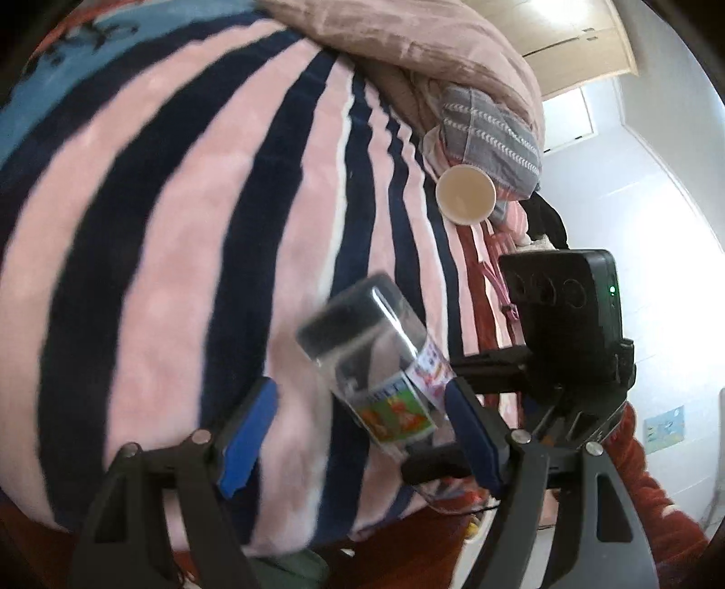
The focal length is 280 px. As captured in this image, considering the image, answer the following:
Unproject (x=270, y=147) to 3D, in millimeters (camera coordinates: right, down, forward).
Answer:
(-58, -101, 148)

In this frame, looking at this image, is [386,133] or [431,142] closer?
[386,133]

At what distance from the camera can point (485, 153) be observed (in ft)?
1.324

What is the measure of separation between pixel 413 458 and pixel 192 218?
15.3 cm

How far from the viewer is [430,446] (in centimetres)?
12.5

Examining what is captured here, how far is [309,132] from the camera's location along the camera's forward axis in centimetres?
18.5

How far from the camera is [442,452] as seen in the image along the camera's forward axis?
0.118m

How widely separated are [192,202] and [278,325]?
7.1 cm

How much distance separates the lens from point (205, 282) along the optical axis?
100mm

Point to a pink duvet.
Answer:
(408, 41)

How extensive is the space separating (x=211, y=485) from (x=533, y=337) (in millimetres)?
210

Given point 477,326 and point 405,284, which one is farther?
point 477,326

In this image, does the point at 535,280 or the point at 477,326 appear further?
the point at 477,326

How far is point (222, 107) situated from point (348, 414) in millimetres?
200

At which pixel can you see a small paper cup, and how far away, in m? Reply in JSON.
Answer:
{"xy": [464, 194], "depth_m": 0.337}

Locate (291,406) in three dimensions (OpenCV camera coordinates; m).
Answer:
(-0.033, 0.046, 0.120)

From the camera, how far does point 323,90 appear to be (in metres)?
0.230

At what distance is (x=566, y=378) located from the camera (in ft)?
0.493

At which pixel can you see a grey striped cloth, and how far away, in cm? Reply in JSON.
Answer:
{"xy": [490, 132], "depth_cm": 38.7}

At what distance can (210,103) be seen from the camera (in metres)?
0.117
